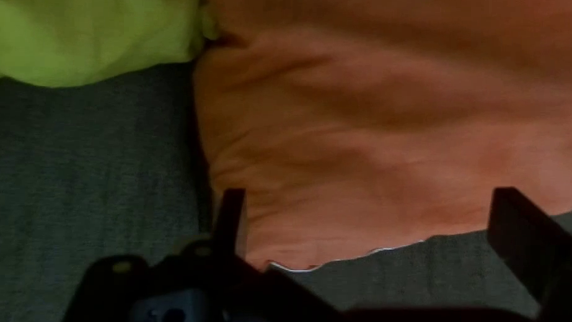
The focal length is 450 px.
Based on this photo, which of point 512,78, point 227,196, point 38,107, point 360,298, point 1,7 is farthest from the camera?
point 360,298

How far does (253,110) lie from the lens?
0.917 ft

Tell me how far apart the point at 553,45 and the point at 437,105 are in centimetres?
7.0

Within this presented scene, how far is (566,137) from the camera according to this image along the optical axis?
26.2 cm

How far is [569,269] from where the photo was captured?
10.0cm

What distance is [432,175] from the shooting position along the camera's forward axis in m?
0.264

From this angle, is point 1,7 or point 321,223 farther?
point 321,223

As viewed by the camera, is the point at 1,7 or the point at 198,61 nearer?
the point at 1,7

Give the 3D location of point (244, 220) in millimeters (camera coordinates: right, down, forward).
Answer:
(-13, 19, 145)

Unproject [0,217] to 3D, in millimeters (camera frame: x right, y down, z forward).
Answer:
(-177, 35, 284)

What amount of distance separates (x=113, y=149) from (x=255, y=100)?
0.117 metres

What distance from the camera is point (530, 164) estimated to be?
0.879 ft

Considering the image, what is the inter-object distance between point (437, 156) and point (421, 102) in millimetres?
34

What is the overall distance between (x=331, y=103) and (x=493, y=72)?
0.291ft

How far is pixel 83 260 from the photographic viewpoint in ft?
0.985

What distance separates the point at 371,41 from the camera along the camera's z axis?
0.244 m

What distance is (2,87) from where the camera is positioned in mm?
300

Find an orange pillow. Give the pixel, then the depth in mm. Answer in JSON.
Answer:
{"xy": [413, 79], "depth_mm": 247}
